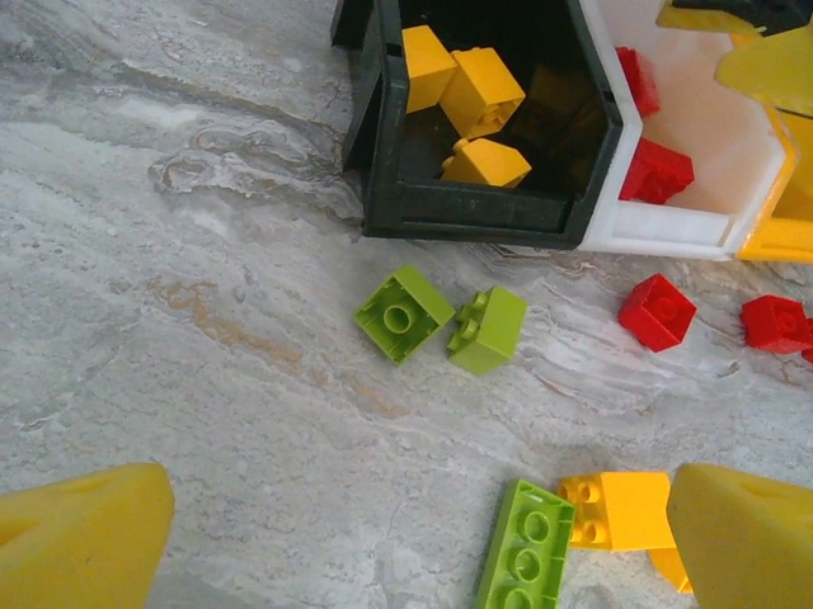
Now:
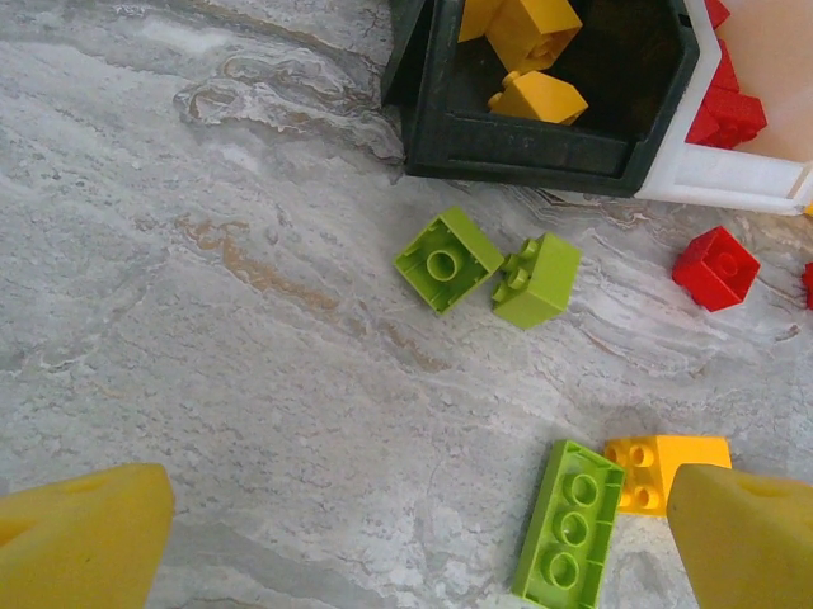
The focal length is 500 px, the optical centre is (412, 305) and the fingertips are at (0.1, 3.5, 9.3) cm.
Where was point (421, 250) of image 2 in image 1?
[378, 305]
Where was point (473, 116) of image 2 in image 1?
[423, 182]
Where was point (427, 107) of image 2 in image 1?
[380, 176]
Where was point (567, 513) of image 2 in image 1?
[521, 550]
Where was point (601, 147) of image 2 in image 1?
[543, 206]
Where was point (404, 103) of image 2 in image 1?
[362, 169]
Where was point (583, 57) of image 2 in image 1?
[528, 122]
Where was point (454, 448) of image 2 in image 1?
[413, 491]
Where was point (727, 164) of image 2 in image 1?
[659, 218]
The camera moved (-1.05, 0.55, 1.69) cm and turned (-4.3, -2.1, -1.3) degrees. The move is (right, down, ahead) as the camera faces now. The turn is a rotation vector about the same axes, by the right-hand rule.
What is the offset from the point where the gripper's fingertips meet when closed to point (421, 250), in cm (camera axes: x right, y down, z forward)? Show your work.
Match in image 1: (378, 305)
Lens distortion: small
With the camera's turn undone = (378, 305) rotated by (4.3, 2.1, 1.3) degrees = (397, 267)
Parallax in x = 397 - 421 = -24 px
Pixels from centre = 397 - 412 = -15 px
Depth = (focal length * move right - pixels from centre * move ahead) / parallax = (500 * (-1.05) - (-15) * 1.69) / (-24) = (-525 - (-25.35)) / (-24) = -499.65 / (-24) = 20.8 cm
Right of the camera = (x - centre x) * depth / focal length = (421 - 412) * 20.8 / 500 = 0.4 cm
Down from the camera = (y - centre y) * depth / focal length = (250 - 305) * 20.8 / 500 = -2.3 cm
Offset = (right, down, depth) - fingertips = (0.4, -2.3, 20.8) - (0.1, 3.5, 9.3) = (0.3, -5.8, 11.5) cm
Between the fingers? no
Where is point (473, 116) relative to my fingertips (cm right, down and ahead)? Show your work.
Match in image 1: (423, 182)
Lens distortion: small
With the camera's turn undone = (423, 182) rotated by (4.3, 2.1, 1.3) degrees = (445, 142)
Parallax in x = 445 - 473 = -28 px
Pixels from centre = 445 - 412 = 33 px
Depth = (focal length * move right - pixels from centre * move ahead) / parallax = (500 * (-1.05) - 33 * 1.69) / (-28) = (-525 - 55.77) / (-28) = -580.77 / (-28) = 20.7 cm
Right of the camera = (x - centre x) * depth / focal length = (473 - 412) * 20.7 / 500 = 2.5 cm
Down from the camera = (y - centre y) * depth / focal length = (116 - 305) * 20.7 / 500 = -7.8 cm
Offset = (right, down, depth) - fingertips = (2.5, -7.8, 20.7) - (0.1, 3.5, 9.3) = (2.4, -11.3, 11.4) cm
Between the fingers? no
